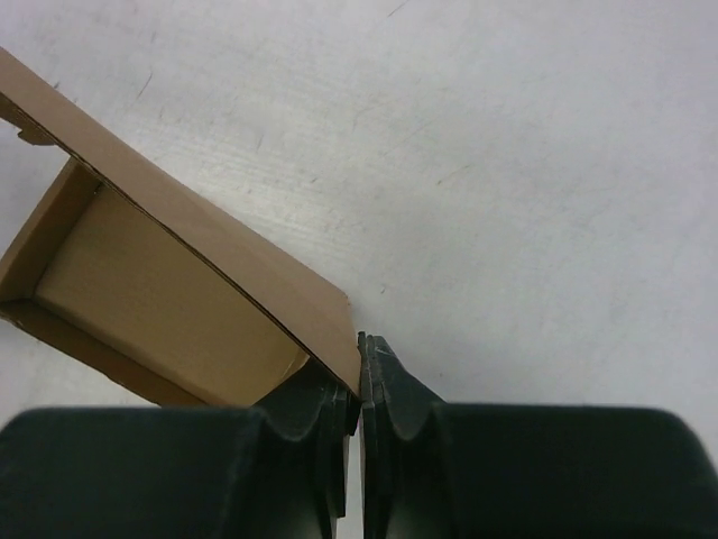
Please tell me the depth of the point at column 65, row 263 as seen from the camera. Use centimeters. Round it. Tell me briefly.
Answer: I'd estimate 22 cm.
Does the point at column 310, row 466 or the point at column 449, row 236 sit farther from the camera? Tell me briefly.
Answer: Probably the point at column 449, row 236.
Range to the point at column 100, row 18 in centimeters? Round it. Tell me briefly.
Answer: About 23 cm.
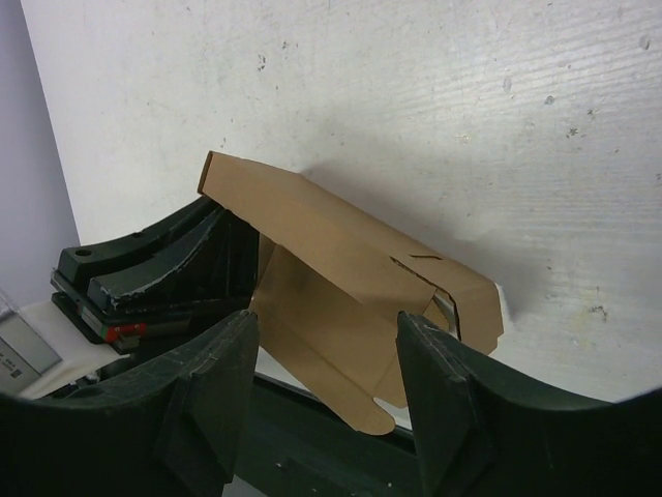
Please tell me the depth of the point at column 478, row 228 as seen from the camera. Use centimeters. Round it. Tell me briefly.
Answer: I'd estimate 22 cm.
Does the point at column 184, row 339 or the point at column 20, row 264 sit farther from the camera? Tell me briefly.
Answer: Probably the point at column 20, row 264.
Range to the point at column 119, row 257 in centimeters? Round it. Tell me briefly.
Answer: About 22 cm.
